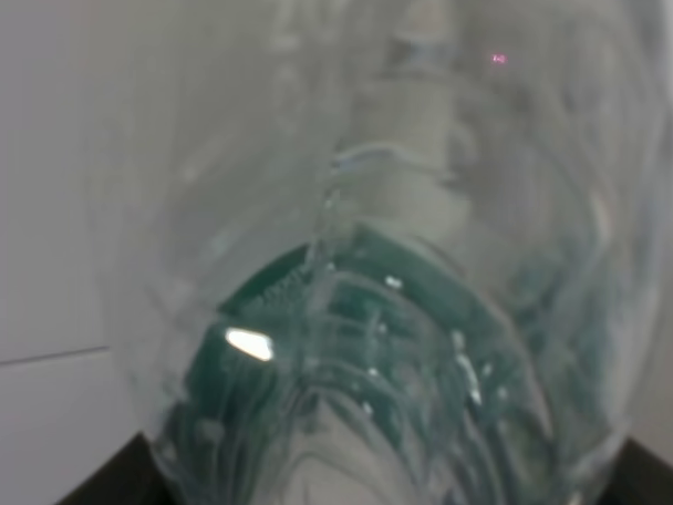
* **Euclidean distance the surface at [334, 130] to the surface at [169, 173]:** 6.1 centimetres
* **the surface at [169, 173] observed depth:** 24.1 centimetres
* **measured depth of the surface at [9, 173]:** 23.5 centimetres
